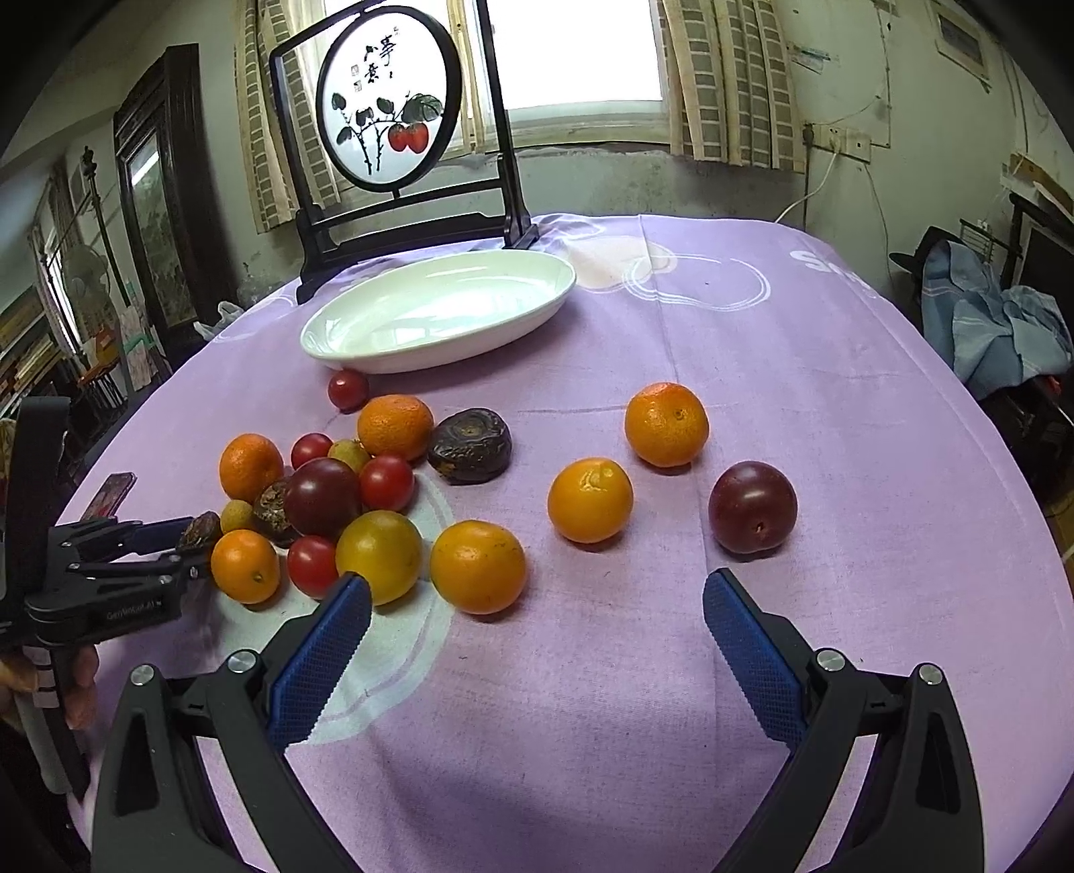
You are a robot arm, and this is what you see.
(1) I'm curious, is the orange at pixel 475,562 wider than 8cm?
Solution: nope
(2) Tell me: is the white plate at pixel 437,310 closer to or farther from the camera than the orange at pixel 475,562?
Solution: farther
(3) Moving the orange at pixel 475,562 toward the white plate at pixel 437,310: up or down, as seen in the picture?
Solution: up
